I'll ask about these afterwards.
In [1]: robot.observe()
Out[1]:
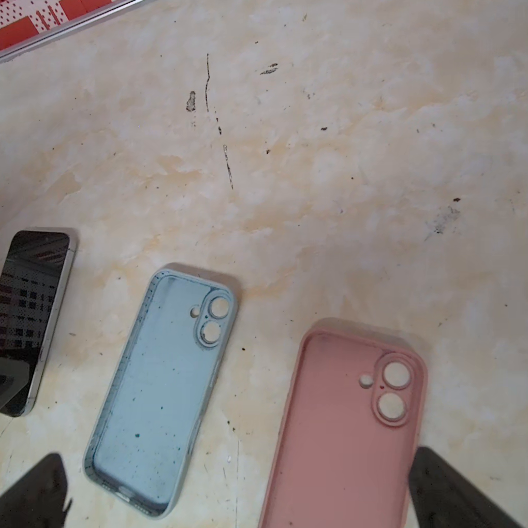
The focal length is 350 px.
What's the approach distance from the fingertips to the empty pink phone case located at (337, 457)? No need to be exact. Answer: 8 cm
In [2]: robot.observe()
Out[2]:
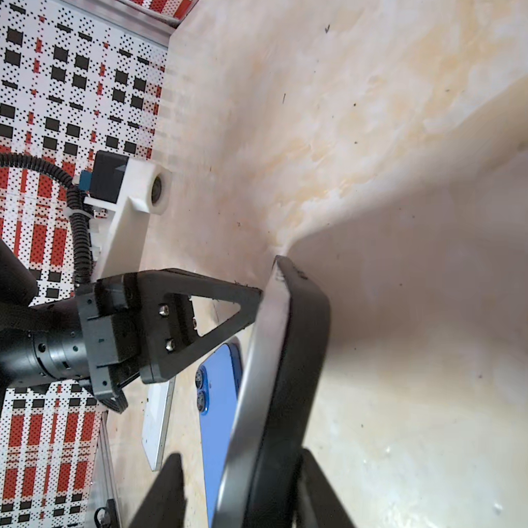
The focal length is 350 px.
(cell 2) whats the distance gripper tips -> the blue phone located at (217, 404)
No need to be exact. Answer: 18 cm
